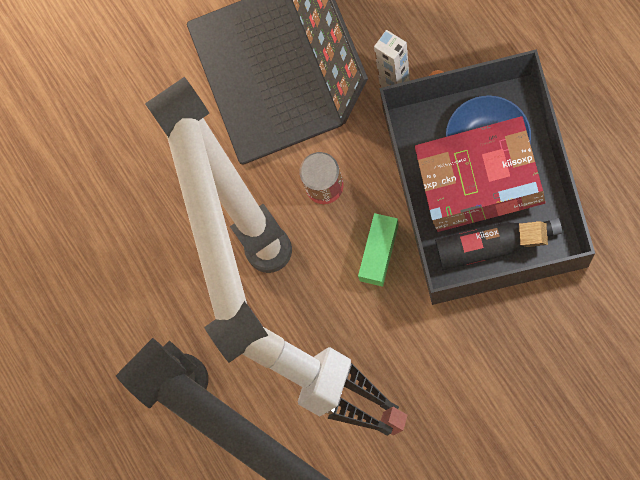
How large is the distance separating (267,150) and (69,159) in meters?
0.398

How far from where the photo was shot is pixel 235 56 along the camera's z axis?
2.594 metres

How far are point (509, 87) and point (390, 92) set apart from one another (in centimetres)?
24.9

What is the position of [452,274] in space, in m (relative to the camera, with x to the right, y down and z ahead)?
(0.250, 0.065, 2.460)

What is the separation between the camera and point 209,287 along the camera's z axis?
197.7cm

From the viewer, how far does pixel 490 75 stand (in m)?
2.488

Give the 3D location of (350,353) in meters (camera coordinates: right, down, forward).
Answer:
(0.057, 0.213, 2.448)

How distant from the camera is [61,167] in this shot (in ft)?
8.494

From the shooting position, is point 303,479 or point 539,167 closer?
point 303,479

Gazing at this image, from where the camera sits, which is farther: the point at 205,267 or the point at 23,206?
the point at 23,206

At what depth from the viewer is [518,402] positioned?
7.862ft

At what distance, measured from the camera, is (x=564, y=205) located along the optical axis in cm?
247.0

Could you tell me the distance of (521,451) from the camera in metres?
2.376

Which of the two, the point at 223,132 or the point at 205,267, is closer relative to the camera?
the point at 205,267

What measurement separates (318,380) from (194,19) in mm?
941

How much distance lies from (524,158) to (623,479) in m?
0.604

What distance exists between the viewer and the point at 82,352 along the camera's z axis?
8.196ft
